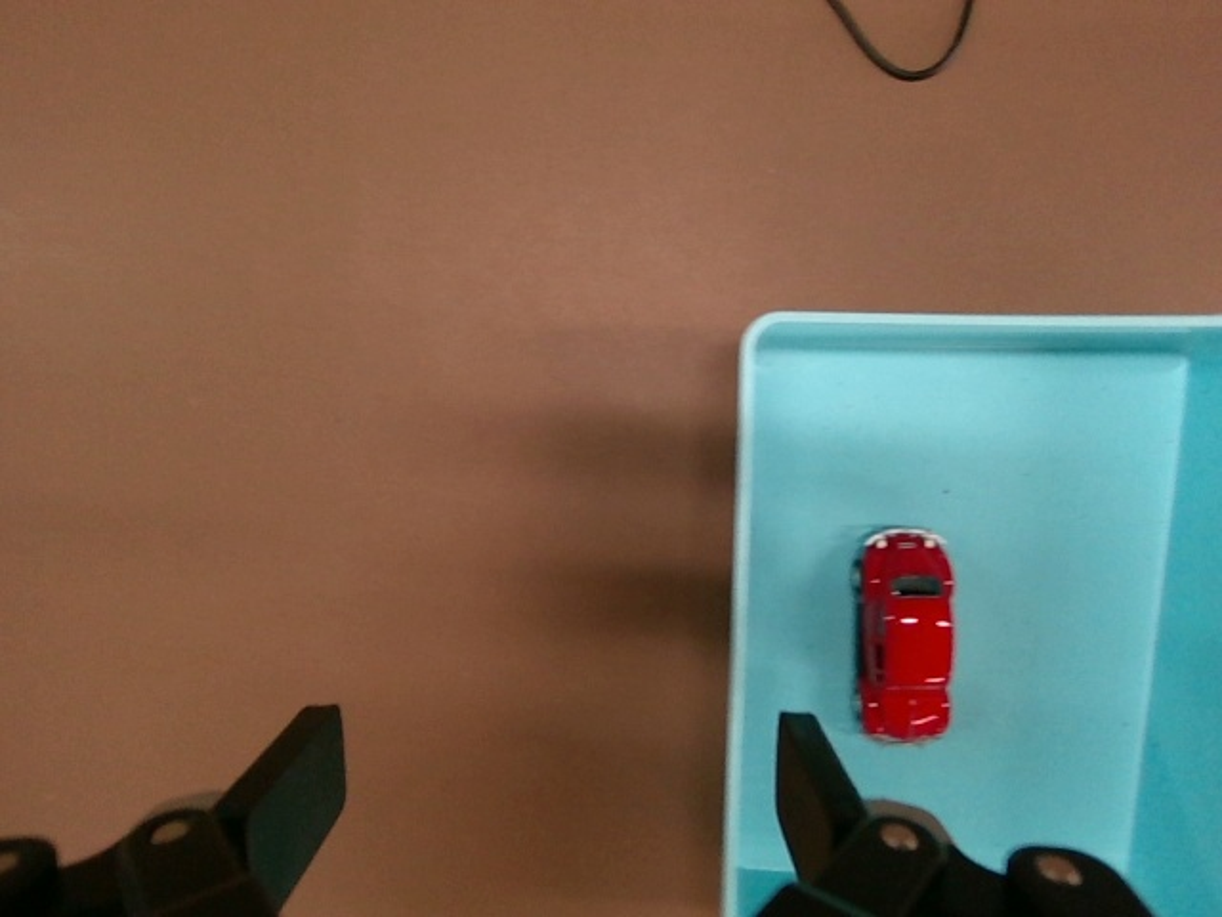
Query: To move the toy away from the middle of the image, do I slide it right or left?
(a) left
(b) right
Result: b
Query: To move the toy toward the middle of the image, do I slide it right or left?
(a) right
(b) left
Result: b
